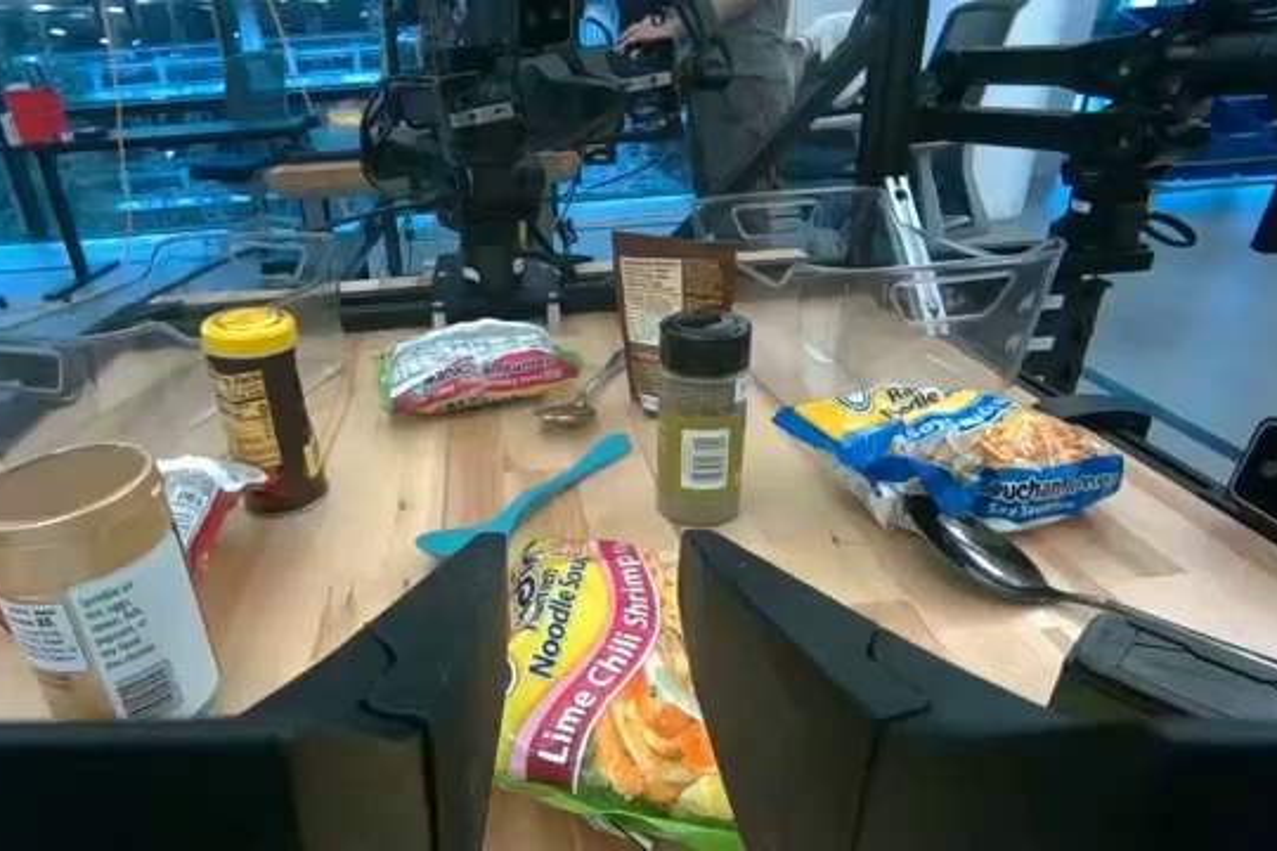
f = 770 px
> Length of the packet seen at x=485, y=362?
12.9 cm
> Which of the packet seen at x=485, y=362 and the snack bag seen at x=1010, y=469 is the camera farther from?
the packet
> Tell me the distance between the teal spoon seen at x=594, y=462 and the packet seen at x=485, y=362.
12.1 cm
